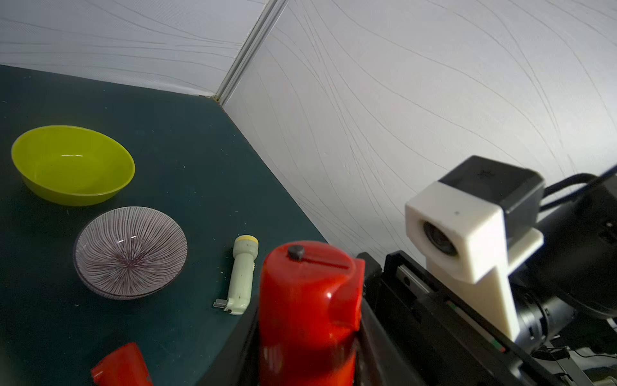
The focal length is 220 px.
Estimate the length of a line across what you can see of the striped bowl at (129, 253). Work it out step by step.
True span ≈ 10.7 cm
Edges: (112, 209), (147, 294)
Span in pixels = √((147 − 112)² + (294 − 209)²) = 92 px
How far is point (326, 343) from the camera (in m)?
0.068
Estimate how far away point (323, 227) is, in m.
0.745
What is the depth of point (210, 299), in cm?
33.8
